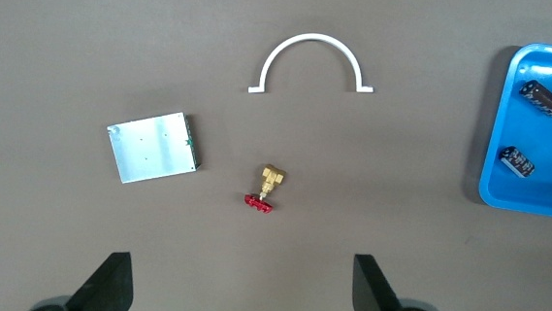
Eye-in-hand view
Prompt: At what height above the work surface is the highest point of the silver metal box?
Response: 3.5 cm

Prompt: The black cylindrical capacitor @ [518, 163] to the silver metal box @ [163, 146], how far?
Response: 56.7 cm

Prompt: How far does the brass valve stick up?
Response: 2.3 cm

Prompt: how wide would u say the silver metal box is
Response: 13.4 cm

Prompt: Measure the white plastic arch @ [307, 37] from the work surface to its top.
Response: 2.6 cm

